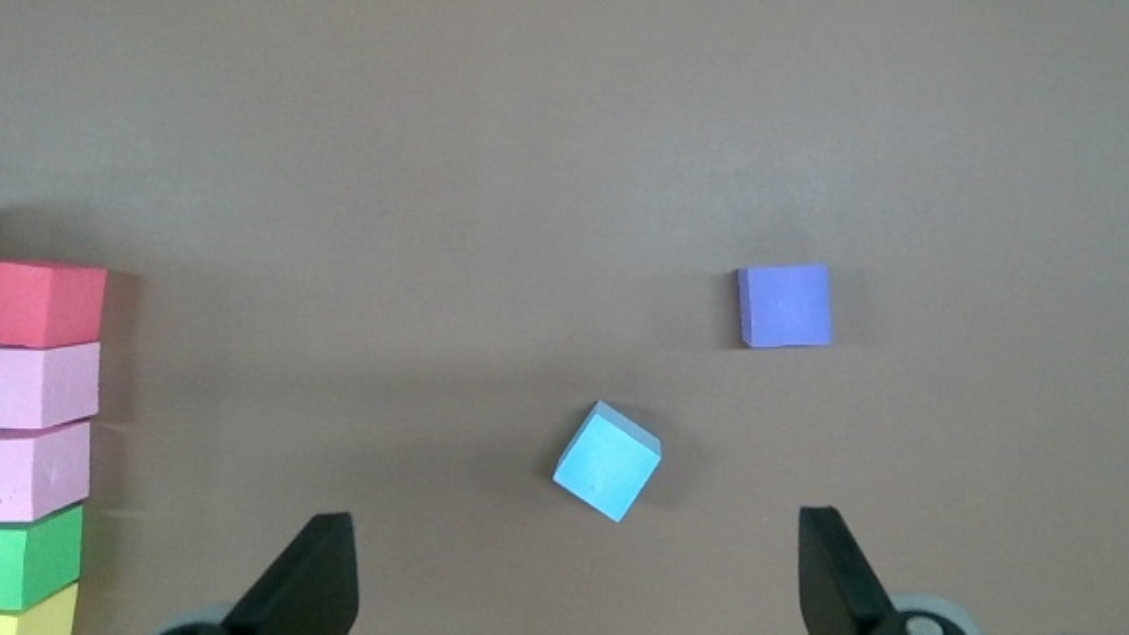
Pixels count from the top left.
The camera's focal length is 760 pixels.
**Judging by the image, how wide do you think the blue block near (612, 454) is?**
6.2 cm

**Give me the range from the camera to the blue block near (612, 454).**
56.1 cm

